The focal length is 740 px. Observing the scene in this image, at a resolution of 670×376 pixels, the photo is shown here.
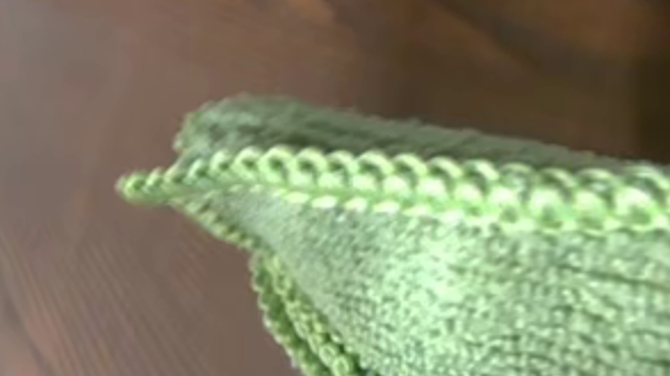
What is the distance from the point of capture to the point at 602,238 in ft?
0.219

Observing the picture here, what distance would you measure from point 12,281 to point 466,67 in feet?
1.107

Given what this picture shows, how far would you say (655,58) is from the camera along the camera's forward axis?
0.131 meters

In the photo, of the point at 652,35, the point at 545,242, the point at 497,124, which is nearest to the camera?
the point at 545,242

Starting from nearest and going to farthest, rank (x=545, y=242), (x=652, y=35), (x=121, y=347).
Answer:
(x=545, y=242)
(x=652, y=35)
(x=121, y=347)

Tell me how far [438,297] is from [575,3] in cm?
9.2

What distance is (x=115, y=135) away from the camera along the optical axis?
0.335 meters

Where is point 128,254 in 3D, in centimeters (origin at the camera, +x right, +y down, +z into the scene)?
(-8.2, 2.6, 29.7)

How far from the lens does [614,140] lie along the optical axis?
0.134m

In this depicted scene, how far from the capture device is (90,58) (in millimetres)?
389

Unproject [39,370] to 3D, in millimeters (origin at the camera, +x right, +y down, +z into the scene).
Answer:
(-141, 87, 354)

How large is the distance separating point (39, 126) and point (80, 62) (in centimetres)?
6.4

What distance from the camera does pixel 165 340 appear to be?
0.844 ft

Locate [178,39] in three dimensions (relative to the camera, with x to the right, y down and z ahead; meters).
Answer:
(-0.063, -0.060, 0.300)

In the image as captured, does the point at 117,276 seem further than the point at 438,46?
Yes

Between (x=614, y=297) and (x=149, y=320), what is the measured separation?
0.227 metres

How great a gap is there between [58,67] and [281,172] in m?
0.383

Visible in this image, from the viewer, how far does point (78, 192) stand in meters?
0.359

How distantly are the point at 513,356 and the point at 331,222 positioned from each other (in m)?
0.026

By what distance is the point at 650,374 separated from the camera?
0.211 ft

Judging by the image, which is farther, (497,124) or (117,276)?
(117,276)

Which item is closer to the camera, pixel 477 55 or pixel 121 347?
pixel 477 55

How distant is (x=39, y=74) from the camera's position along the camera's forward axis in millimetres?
463
